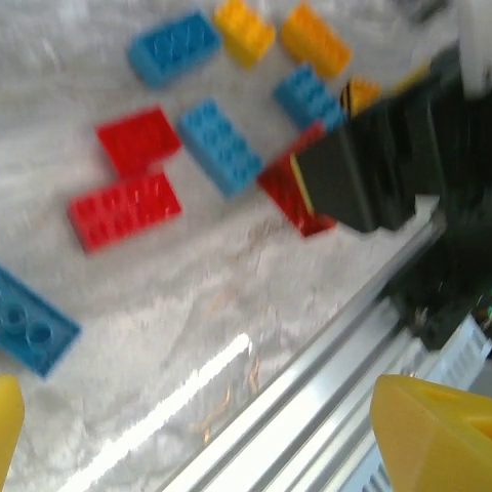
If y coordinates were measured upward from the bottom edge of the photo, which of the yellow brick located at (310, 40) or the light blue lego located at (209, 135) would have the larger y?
The yellow brick.
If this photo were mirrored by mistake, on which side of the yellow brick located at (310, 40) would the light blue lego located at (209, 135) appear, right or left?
Right.
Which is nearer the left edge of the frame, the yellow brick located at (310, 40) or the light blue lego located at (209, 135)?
The light blue lego.
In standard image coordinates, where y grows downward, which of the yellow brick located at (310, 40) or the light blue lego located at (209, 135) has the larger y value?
The light blue lego.
